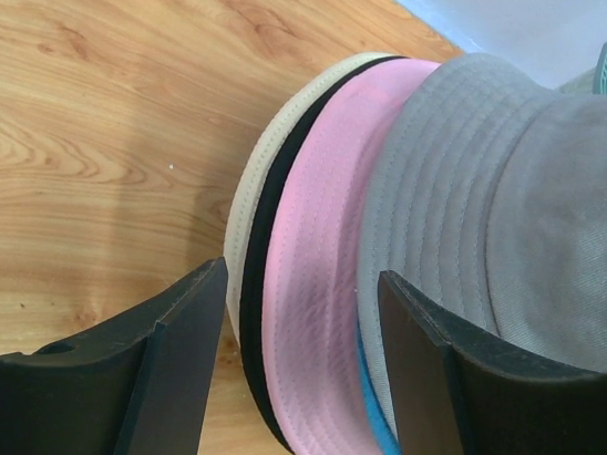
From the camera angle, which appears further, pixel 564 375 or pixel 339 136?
pixel 339 136

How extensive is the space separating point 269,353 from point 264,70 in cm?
26.5

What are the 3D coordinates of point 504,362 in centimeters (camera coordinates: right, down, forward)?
(3.4, 2.3, 7.2)

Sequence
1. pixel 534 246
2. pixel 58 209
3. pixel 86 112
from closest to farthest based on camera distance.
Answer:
pixel 534 246 < pixel 58 209 < pixel 86 112

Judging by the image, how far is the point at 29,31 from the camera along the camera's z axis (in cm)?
25.9

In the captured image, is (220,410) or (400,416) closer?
(400,416)

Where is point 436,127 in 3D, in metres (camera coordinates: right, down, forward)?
(0.059, -0.044, 0.189)

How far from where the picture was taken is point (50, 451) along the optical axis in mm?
54

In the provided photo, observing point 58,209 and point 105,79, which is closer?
point 58,209

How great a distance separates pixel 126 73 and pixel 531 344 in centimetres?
28.6

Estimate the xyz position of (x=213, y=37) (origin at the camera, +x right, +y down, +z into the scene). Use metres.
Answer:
(-0.073, -0.154, 0.347)

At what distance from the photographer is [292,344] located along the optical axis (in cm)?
19.1

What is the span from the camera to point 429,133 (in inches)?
7.43

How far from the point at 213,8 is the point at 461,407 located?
14.50 inches

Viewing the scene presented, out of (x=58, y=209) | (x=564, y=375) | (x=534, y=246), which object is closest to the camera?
(x=564, y=375)

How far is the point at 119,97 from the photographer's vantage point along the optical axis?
0.28m

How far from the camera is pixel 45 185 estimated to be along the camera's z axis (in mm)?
245

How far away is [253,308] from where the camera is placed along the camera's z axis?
198 millimetres

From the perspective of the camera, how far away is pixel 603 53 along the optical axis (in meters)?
0.43

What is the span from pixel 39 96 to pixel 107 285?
0.393ft

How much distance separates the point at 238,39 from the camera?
0.36 meters

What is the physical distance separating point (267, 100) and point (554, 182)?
0.861 feet

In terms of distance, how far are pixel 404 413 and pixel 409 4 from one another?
57.7 centimetres
